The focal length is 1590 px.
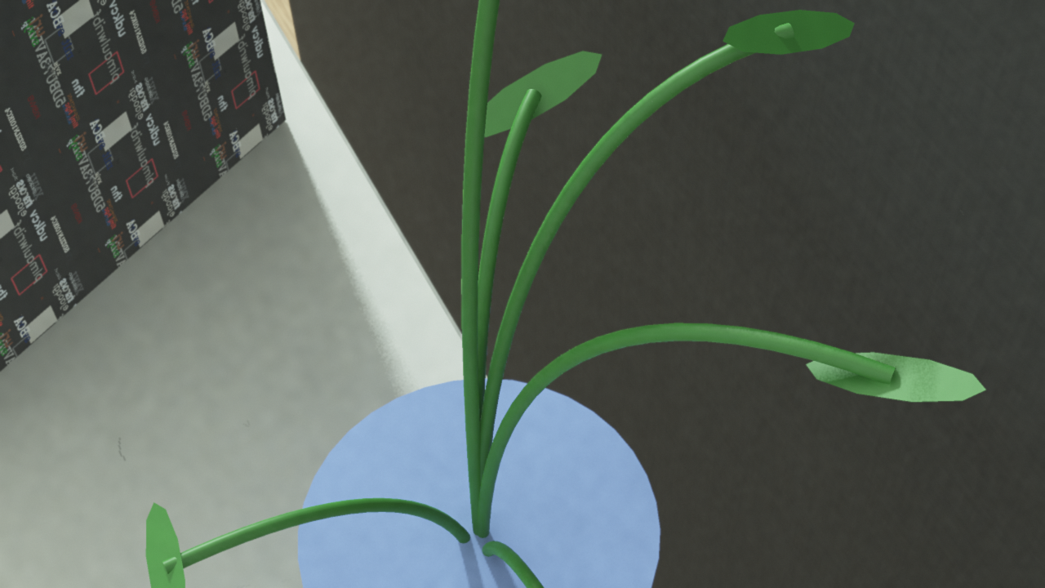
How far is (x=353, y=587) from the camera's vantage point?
18.44 inches

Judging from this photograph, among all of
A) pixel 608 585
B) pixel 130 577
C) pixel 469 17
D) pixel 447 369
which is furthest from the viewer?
pixel 469 17

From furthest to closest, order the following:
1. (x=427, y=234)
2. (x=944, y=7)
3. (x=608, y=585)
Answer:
(x=427, y=234) → (x=944, y=7) → (x=608, y=585)

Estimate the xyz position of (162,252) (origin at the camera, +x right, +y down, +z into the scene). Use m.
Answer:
(-0.152, -0.017, 0.670)

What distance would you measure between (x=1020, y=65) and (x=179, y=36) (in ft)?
1.047

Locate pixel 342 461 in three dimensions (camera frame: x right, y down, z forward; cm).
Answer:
(-5.6, 5.2, 49.4)

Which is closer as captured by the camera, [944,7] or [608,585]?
[608,585]

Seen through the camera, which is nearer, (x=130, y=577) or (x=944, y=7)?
(x=944, y=7)

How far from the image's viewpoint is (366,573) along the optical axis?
471 mm

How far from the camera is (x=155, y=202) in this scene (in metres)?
0.663

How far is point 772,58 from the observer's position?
636 mm

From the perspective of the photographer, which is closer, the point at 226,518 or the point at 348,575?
the point at 348,575

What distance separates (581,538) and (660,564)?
2.047 ft

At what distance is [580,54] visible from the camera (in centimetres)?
39.8

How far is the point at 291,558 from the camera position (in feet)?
1.915

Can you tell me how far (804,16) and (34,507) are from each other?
0.378 m

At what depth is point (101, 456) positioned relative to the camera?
611 mm

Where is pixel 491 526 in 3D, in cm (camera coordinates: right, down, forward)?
(-0.9, 7.0, 47.9)

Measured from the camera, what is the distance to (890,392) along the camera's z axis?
32.3 cm

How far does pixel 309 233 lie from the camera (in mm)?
674

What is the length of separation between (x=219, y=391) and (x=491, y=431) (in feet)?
0.737

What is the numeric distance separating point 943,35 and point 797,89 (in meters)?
0.113

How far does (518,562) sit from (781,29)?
16.8 centimetres
